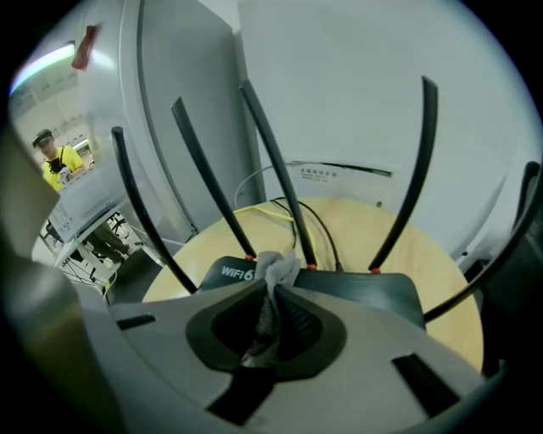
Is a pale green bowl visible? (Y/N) N
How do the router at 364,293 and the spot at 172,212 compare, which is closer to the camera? The router at 364,293 is the nearer one.
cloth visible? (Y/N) Y
